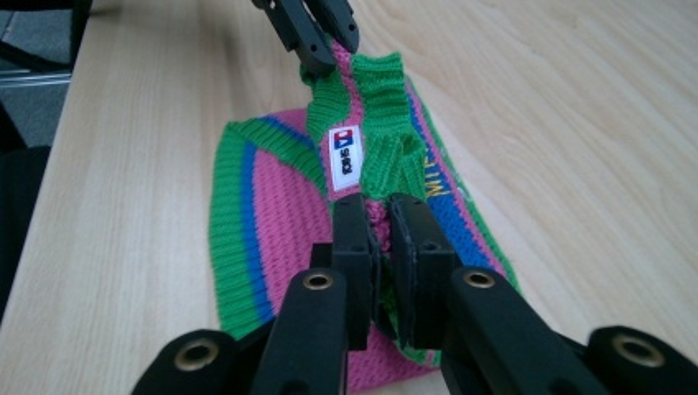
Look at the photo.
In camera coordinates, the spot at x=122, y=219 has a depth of 185 mm.
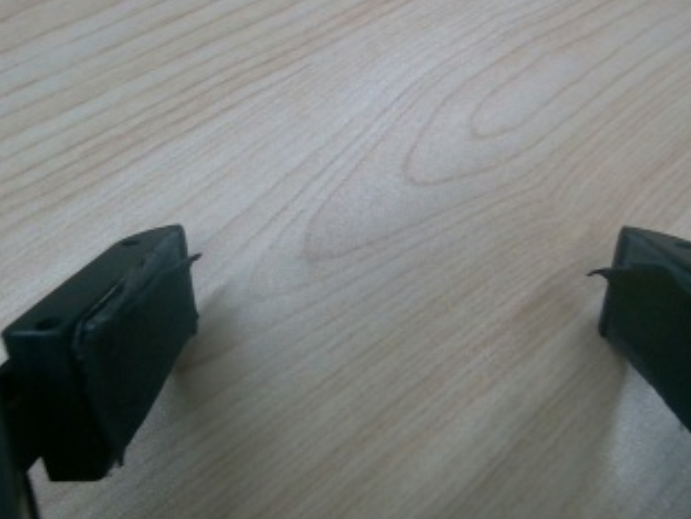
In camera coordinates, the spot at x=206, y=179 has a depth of 119 mm.
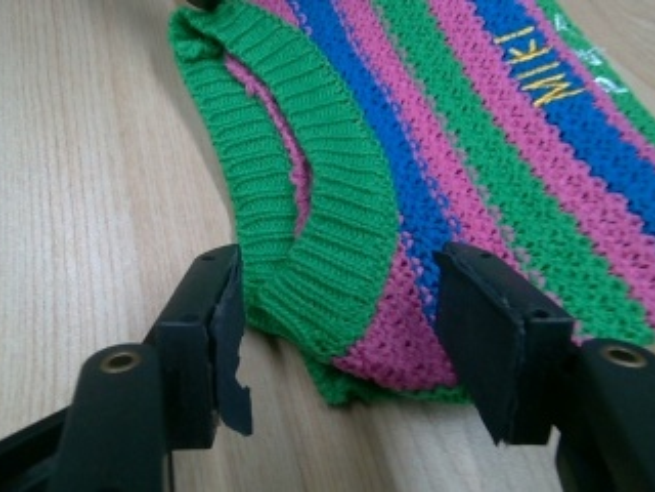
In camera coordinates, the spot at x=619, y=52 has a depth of 191 mm.
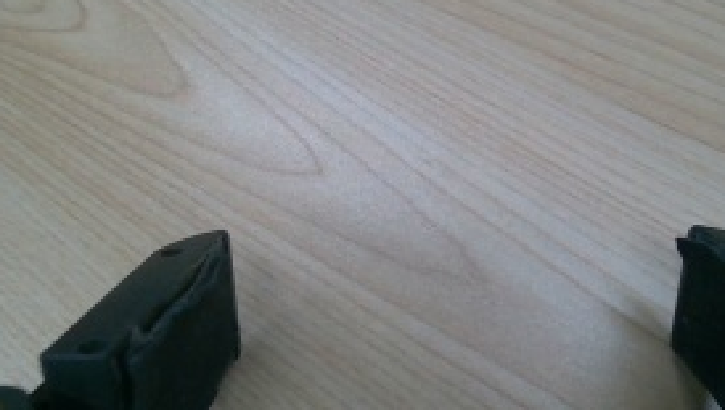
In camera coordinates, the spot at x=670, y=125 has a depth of 124 mm.
